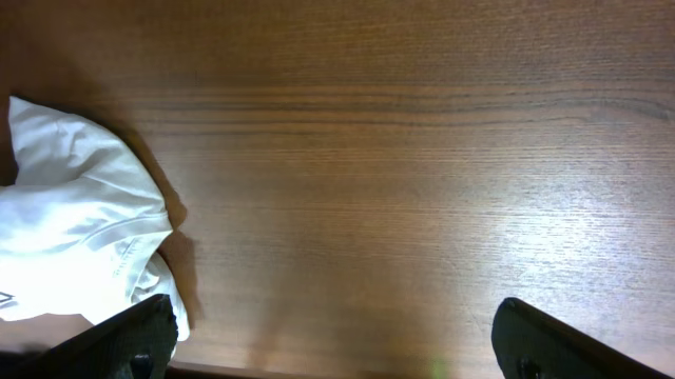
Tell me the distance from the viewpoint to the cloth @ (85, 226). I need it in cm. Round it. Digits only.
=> 30
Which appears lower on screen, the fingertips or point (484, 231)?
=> the fingertips
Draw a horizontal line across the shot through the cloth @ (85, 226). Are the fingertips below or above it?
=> below
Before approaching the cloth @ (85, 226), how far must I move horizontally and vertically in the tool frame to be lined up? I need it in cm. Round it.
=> left by 22 / down by 9
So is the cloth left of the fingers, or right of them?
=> left
